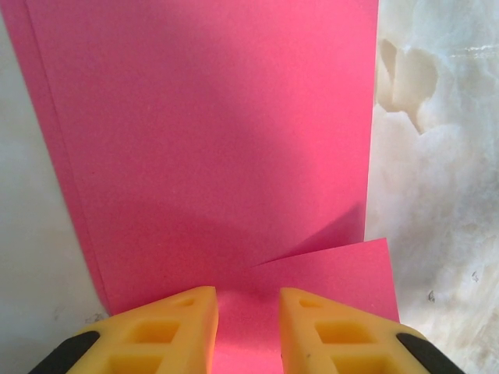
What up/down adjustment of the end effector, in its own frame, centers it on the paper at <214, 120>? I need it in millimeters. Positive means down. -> -53
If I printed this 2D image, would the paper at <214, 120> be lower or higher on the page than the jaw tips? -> higher
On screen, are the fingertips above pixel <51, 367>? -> yes
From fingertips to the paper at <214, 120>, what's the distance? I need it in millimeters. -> 55
